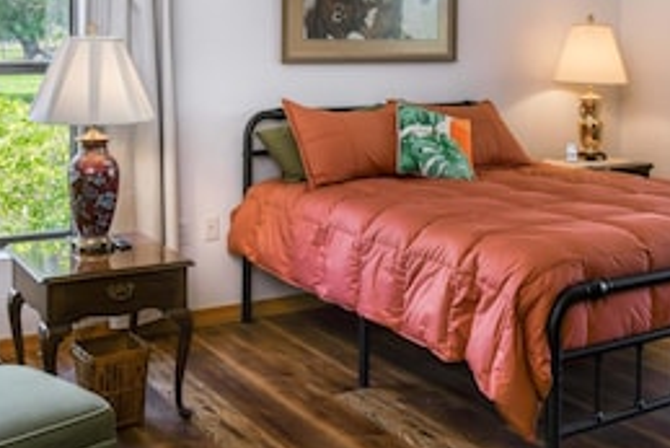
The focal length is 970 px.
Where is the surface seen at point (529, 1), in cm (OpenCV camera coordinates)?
(112, -128, 542)

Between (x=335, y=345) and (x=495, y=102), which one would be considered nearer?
(x=335, y=345)

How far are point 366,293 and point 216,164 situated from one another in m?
1.36

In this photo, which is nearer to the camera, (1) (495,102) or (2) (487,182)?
(2) (487,182)

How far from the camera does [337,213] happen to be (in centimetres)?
386

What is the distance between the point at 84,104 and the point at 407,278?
1294mm

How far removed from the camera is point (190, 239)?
4.58 meters

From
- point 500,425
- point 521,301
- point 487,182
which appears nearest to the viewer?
point 521,301

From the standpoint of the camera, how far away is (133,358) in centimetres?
337

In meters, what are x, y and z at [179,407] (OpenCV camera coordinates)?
(-0.54, 0.63, 3.57)

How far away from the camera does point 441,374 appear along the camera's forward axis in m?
3.95

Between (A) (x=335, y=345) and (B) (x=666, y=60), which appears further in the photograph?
(B) (x=666, y=60)

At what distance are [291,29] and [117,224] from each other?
4.10ft

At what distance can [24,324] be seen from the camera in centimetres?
436

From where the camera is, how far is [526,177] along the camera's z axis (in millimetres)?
4466

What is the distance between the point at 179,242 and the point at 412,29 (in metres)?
1.66

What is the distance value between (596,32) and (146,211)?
8.90 feet

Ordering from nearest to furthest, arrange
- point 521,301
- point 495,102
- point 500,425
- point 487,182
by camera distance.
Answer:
point 521,301 < point 500,425 < point 487,182 < point 495,102

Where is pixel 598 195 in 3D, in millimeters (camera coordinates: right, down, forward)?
(1064, -117, 3857)

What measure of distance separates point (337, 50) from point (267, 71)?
0.39 m

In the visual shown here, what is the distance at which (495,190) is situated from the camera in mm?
4085

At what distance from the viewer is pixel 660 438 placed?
129 inches

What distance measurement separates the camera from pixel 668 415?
3.49 meters
